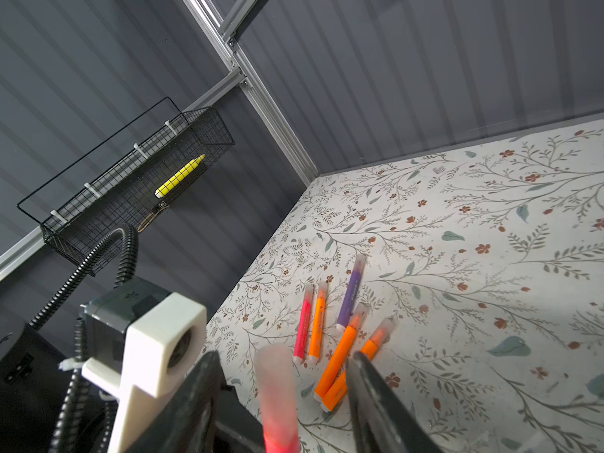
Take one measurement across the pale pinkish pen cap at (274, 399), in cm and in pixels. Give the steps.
Actual span: about 1.5 cm
Edges: (259, 401), (295, 397)
Span in the image = sqrt((295 - 259)^2 + (401 - 397)^2) = 36 px
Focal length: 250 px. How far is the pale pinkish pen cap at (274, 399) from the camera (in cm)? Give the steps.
Distance from the camera = focal length * actual span / span in the image = 250 * 1.5 / 36 = 10.4 cm
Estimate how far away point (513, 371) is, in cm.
23.7
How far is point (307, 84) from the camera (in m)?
0.661
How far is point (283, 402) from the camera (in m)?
0.101
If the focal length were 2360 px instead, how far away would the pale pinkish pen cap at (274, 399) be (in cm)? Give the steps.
Distance from the camera = focal length * actual span / span in the image = 2360 * 1.5 / 36 = 98.3 cm
